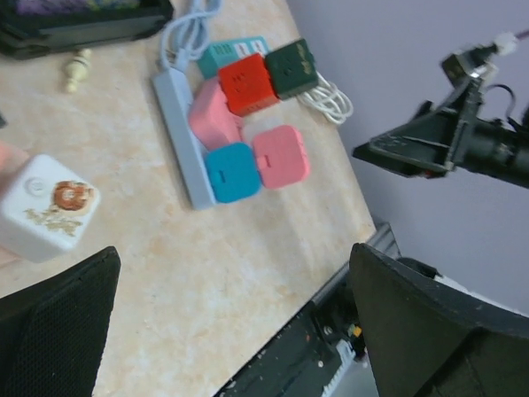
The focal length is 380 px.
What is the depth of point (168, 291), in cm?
41.5
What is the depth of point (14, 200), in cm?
24.3
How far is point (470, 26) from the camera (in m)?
0.686
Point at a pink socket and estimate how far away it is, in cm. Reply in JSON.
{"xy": [278, 147], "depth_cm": 43.2}
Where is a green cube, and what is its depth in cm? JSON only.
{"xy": [289, 61], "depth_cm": 47.1}
